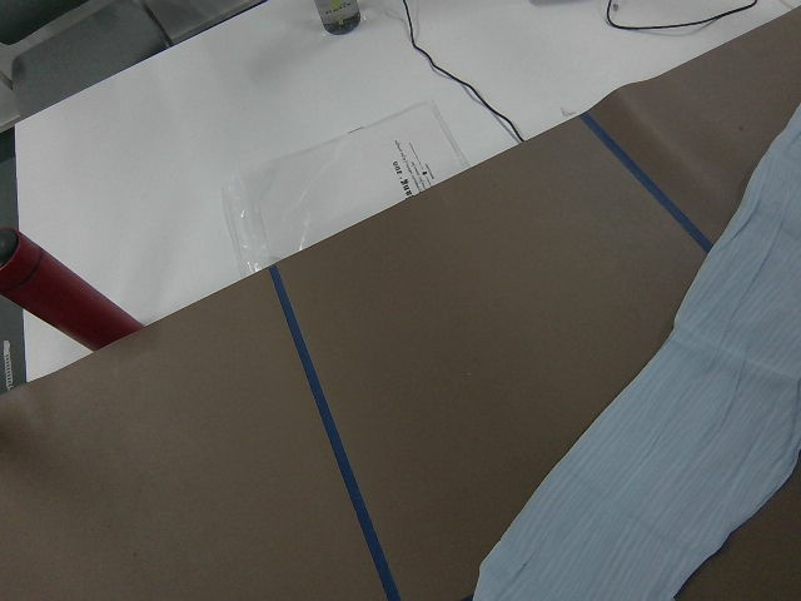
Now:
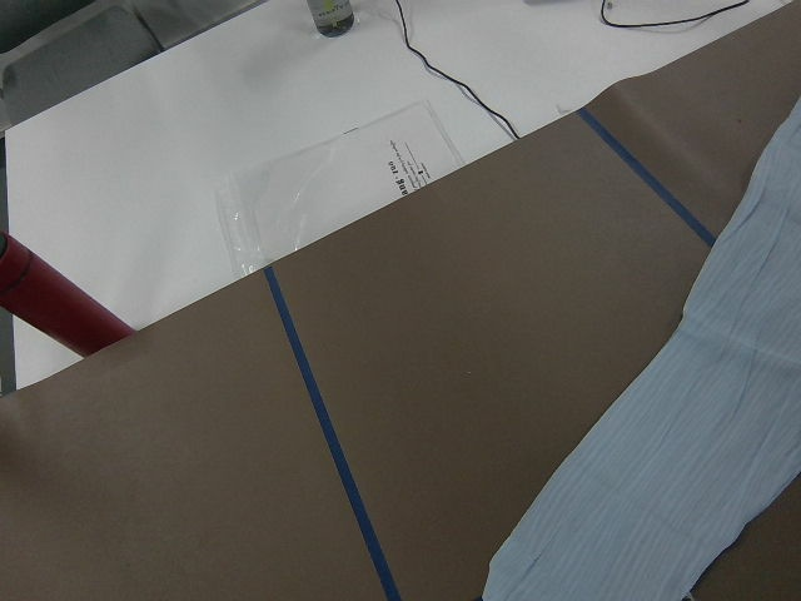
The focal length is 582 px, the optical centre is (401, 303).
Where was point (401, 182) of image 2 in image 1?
[405, 182]
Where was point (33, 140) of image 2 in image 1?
[42, 133]
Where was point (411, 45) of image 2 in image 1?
[417, 44]
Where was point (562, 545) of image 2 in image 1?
[551, 547]
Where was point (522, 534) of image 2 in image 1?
[512, 535]
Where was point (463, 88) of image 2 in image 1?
[468, 88]
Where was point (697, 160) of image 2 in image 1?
[696, 170]
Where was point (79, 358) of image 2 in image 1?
[88, 352]
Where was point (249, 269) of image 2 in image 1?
[255, 268]
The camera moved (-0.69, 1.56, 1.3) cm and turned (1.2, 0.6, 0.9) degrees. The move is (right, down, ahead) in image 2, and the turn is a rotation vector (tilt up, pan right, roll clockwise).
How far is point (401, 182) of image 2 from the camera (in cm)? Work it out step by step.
Match in image 1: (405, 182)
Lens distortion: small
With the camera's turn undone = (405, 182) rotated by (-1.2, -0.6, -0.9) degrees = (397, 195)
Disparity in y = 195 − 182 = 13 px
Pixels from centre = 195 − 303 = -108 px
Depth = (focal length × move down − pixels from centre × move ahead) ÷ disparity = (582 × 1.56 − (-108) × 1.3) ÷ 13 = (907.92 − (-140.4)) ÷ 13 = 1048.32 ÷ 13 = 80.6 cm
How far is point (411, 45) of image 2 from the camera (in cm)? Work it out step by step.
Match in image 1: (417, 44)
Lens distortion: small
With the camera's turn undone = (417, 44) rotated by (-1.2, -0.6, -0.9) degrees = (407, 58)
Disparity in y = 58 − 45 = 13 px
Pixels from centre = 58 − 303 = -245 px
Depth = (focal length × move down − pixels from centre × move ahead) ÷ disparity = (582 × 1.56 − (-245) × 1.3) ÷ 13 = (907.92 − (-318.5)) ÷ 13 = 1226.42 ÷ 13 = 94.3 cm
